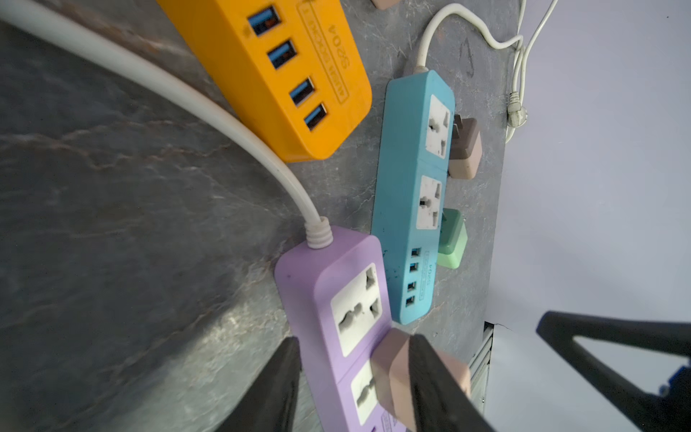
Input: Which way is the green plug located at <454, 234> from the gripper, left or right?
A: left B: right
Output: B
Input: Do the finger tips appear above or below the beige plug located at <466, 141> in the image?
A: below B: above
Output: A
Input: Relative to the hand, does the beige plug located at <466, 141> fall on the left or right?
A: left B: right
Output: B
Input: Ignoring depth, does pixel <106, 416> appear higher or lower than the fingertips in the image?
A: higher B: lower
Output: B
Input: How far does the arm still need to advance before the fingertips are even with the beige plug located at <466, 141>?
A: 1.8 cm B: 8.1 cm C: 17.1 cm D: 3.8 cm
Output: C
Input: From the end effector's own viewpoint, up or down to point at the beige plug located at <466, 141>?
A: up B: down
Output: A
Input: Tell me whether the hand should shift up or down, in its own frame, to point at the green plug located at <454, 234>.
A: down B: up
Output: A
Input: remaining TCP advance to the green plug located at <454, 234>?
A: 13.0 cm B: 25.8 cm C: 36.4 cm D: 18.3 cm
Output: A
